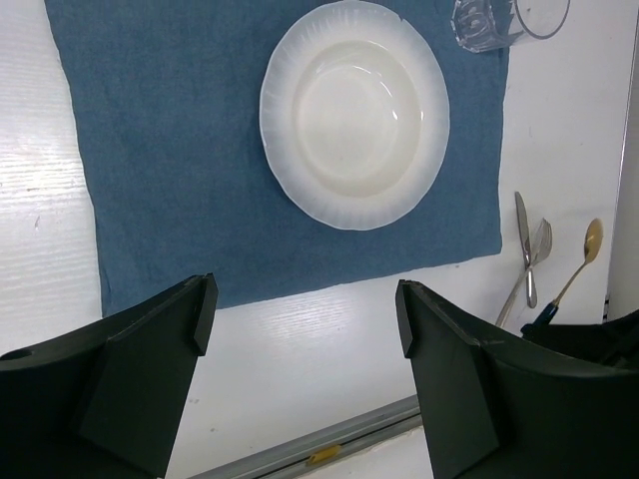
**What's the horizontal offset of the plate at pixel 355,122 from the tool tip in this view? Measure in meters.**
right by 0.041 metres

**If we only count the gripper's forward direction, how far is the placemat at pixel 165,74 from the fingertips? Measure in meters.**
0.224 metres

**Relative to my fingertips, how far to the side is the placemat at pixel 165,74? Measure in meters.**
left by 0.122 metres

